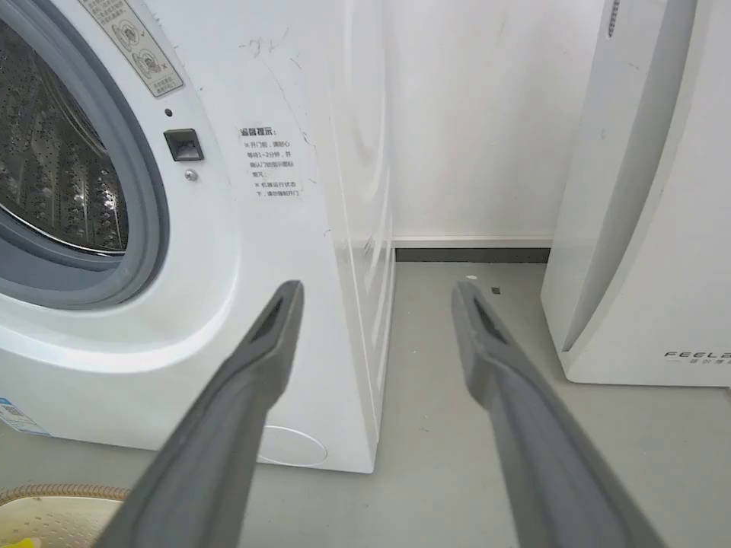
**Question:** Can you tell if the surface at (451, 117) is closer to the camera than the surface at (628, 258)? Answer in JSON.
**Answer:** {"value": false}

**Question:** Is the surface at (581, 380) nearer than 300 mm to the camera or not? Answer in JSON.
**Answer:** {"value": false}

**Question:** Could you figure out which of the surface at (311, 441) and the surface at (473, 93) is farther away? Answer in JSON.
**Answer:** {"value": "surface at (473, 93)"}

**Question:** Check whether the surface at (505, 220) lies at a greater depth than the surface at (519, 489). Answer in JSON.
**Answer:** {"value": true}

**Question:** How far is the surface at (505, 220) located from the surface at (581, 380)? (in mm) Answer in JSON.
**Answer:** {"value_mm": 359}

